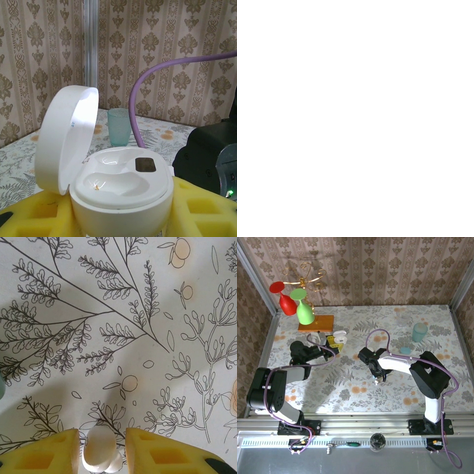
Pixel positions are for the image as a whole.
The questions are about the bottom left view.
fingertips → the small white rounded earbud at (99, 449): 0.2 inches
